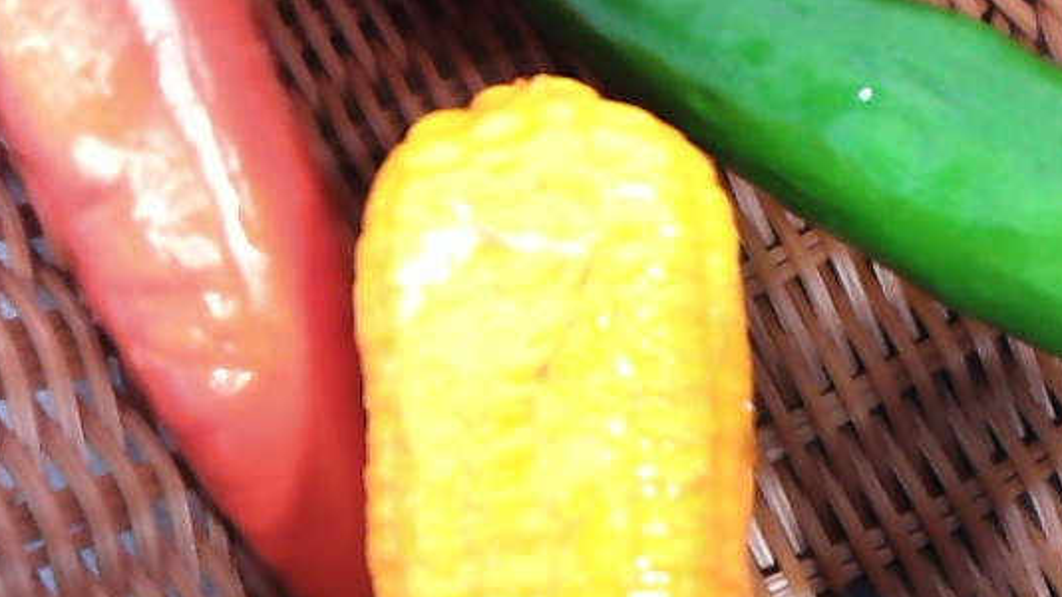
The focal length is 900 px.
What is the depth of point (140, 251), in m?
0.105
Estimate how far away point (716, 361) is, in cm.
9.9
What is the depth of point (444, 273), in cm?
9.4
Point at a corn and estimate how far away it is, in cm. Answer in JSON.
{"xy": [559, 496], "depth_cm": 9.2}
